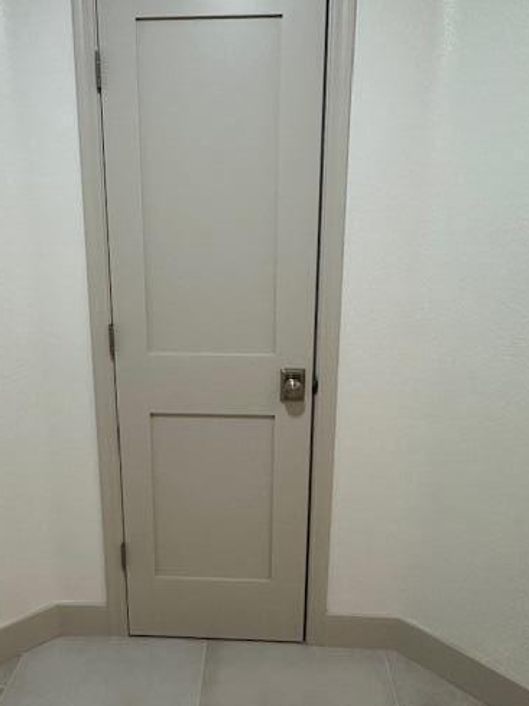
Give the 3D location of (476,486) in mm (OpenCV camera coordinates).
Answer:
(624, 396, 1745)

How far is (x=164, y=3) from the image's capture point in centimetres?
161

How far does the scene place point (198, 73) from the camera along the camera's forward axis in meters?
1.65

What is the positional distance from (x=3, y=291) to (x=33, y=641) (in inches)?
47.5

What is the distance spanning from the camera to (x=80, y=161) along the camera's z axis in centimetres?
170

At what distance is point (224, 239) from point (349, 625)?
4.48 feet

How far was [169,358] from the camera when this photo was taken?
6.00 ft

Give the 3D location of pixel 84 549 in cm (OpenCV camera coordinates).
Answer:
(-62, 68, 198)

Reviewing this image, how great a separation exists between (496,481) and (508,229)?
0.70 m

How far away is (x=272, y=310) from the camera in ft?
5.88

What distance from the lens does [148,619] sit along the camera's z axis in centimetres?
203

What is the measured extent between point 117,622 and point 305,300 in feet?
4.31

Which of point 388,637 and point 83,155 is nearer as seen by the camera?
point 83,155

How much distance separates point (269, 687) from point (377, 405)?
960 millimetres

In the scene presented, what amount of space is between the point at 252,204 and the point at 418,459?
3.09 feet

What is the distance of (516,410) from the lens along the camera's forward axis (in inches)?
64.2

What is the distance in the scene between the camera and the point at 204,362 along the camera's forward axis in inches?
72.0

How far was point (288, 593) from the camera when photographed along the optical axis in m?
2.00

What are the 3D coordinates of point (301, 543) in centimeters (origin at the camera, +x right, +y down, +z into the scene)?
(12, 64, 196)
